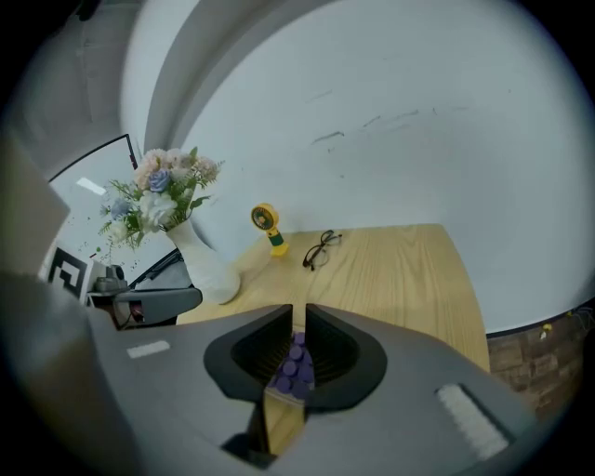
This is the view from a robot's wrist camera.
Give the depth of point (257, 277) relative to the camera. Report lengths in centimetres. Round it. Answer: Roughly 34 cm
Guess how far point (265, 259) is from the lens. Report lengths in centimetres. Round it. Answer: Roughly 40 cm
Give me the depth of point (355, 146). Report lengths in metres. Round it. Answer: Roughly 0.26 m
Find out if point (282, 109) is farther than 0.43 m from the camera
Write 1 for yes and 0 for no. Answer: 0
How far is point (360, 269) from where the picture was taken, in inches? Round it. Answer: Roughly 10 in
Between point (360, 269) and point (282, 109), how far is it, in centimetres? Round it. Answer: Roughly 40 cm
